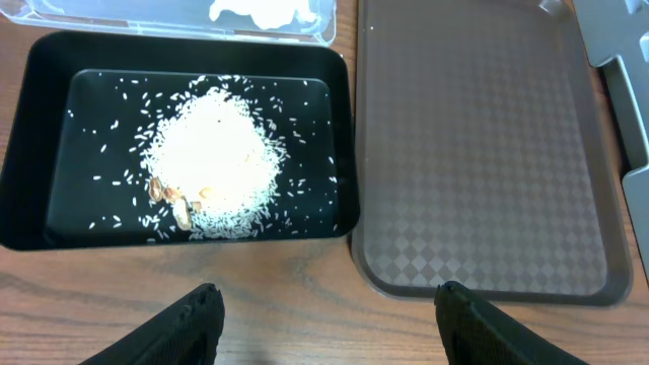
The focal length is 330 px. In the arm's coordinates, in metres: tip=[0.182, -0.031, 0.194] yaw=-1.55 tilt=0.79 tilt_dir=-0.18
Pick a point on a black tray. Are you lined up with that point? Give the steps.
Black tray: at (53, 197)
Going straight down, the gripper lands at: (280, 292)
Gap right in the image ≈ -0.194 m
Gap up in the image ≈ 0.075 m
Image right, in the arm's axes = (cos(yaw), sin(yaw)) = (cos(-1.55), sin(-1.55)) = (0.021, -1.000)
Image up, in the arm's axes = (-sin(yaw), cos(yaw)) = (1.000, 0.021)
Move = gap right × image right + gap up × image up = -0.194 × (0.021, -1.000) + 0.075 × (1.000, 0.021) = (0.071, 0.196) m
New position = tip + move = (0.182, -0.031) + (0.071, 0.196) = (0.253, 0.165) m
Distance to move = √(0.071² + 0.196²) = 0.208 m
Lined up (within 0.02 m)? 0.208 ≥ 0.02, so no
